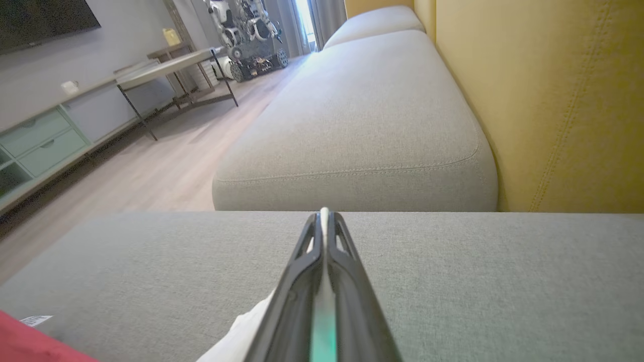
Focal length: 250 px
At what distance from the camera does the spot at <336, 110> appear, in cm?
55.2 centimetres.
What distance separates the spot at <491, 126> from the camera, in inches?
17.2 inches.
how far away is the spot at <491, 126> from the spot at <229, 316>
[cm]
50.1 centimetres.
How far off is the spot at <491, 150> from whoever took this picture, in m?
0.407 metres.
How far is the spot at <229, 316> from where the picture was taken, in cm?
21.2 centimetres.
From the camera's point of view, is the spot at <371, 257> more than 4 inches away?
Yes.
